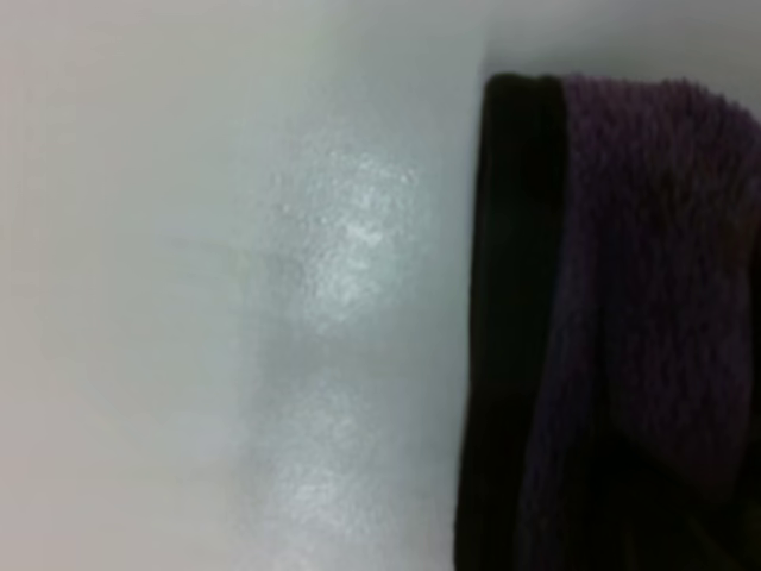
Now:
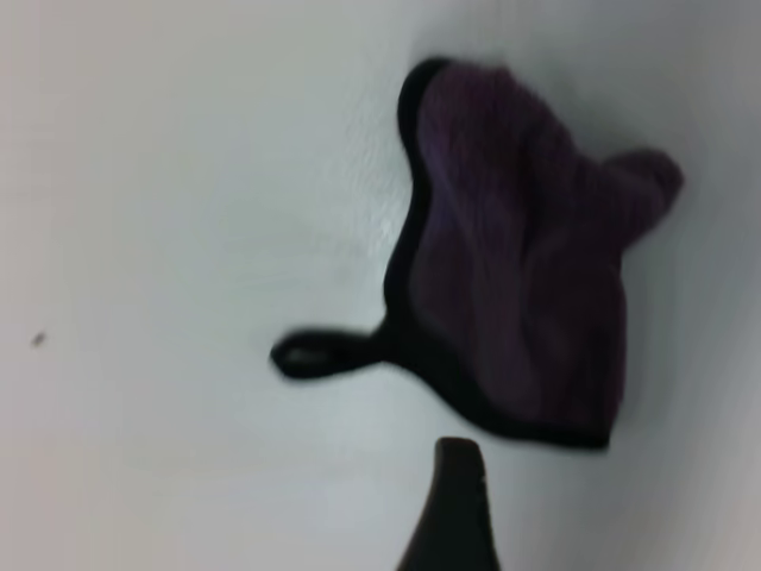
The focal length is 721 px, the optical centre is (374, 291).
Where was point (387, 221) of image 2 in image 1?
[350, 281]
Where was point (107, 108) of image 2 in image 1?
out of view
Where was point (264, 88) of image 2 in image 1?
out of view
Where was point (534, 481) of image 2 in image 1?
out of view
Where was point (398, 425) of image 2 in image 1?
out of view
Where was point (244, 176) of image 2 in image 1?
[39, 184]
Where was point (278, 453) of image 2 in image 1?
out of view
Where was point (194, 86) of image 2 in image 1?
out of view
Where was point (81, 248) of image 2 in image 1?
out of view
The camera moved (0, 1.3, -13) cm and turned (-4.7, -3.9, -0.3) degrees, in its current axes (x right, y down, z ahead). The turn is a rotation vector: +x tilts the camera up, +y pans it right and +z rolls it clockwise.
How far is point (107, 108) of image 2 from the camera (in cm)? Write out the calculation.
Same point in image 1: out of view, so can't triangulate
Estimated depth ≈ 23.9 cm
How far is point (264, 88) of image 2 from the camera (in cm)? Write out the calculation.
Same point in image 1: out of view, so can't triangulate
Estimated depth ≈ 23.2 cm
